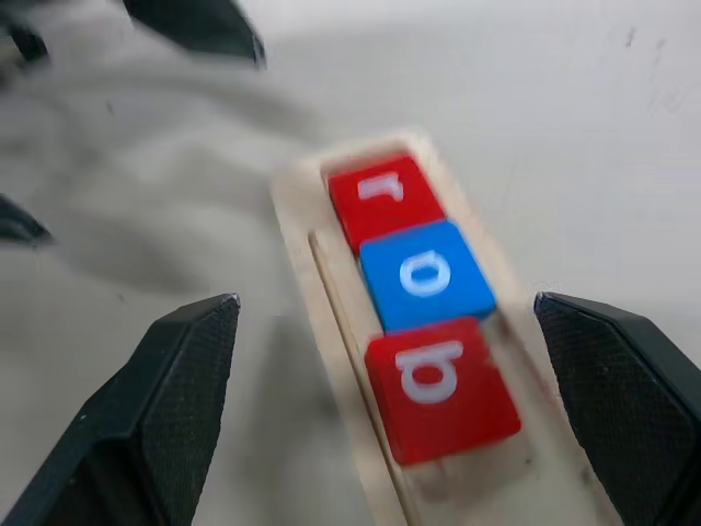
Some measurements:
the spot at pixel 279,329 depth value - 13.0cm
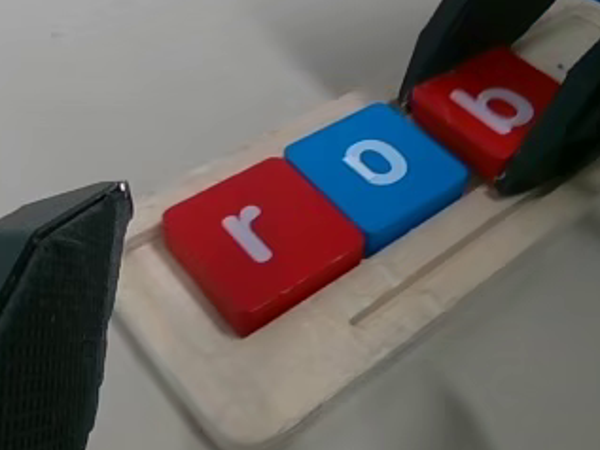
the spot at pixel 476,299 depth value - 15.7cm
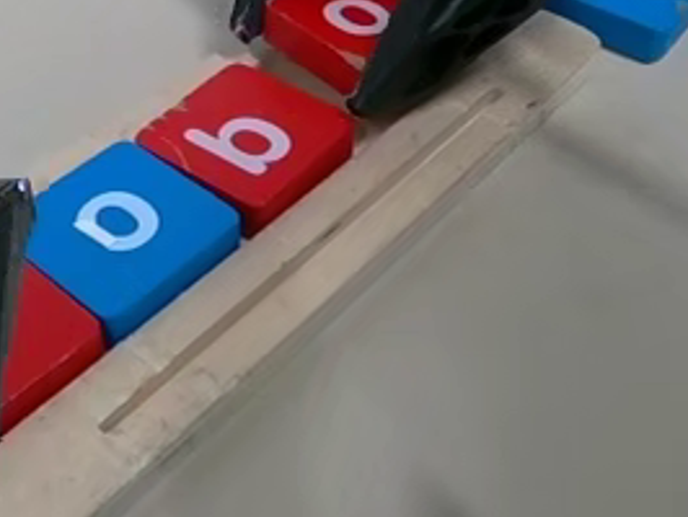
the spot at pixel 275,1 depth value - 22.2cm
